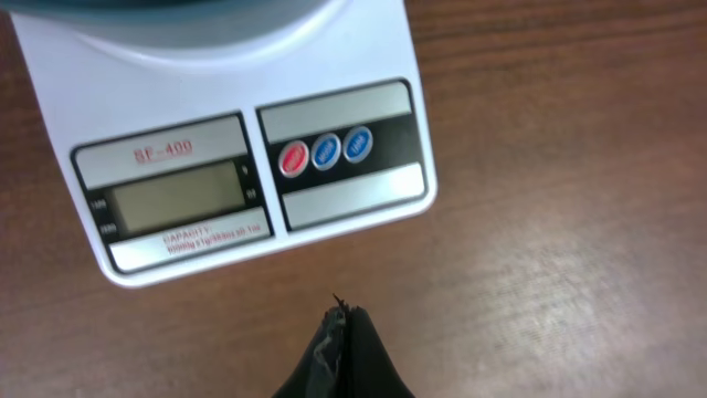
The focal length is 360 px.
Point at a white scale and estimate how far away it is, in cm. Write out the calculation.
Location: (236, 119)
Endpoints: (56, 155), (417, 75)
Size in pixels = √((417 - 56)² + (155 - 75)²) = 370 px
Actual size ≈ 15.2 cm
Distance = focal length × actual size / size in pixels = 360 × 15.2 / 370 = 14.8 cm
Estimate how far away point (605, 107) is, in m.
0.200
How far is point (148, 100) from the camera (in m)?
0.142
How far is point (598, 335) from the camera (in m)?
0.207
